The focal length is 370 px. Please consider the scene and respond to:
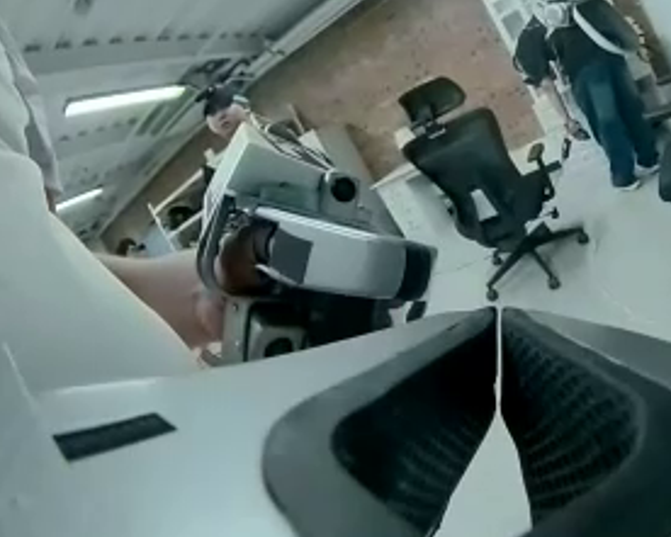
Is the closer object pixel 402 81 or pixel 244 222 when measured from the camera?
pixel 244 222

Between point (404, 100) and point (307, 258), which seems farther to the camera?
point (404, 100)

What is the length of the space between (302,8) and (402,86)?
1.395m

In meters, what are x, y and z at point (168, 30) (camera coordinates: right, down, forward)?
(-1.610, -1.852, 2.921)

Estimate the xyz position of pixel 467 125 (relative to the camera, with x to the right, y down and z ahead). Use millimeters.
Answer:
(545, -608, 1447)

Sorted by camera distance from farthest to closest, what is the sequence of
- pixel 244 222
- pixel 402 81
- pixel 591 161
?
pixel 402 81 → pixel 591 161 → pixel 244 222

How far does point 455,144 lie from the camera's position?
4.979 ft

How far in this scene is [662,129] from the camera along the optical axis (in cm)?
182.7

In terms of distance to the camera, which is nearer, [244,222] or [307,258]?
[307,258]

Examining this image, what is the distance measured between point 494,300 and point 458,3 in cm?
262.6

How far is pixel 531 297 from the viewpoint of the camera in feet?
5.663

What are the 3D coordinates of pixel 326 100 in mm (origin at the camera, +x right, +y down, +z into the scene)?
(-184, -1758, 3863)

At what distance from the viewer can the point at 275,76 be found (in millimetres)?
4060

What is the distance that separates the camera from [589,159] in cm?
234.2

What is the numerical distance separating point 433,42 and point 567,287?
8.594ft

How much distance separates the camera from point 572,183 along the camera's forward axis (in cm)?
235.7

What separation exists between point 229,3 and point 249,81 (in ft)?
4.220

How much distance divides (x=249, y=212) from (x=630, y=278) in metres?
1.657

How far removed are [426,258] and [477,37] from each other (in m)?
3.413

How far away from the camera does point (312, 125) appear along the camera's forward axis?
4.109 metres

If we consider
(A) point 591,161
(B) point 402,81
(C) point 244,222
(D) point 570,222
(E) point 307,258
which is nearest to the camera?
(E) point 307,258

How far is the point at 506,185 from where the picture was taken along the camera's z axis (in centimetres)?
159.2

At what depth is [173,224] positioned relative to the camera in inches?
214.35
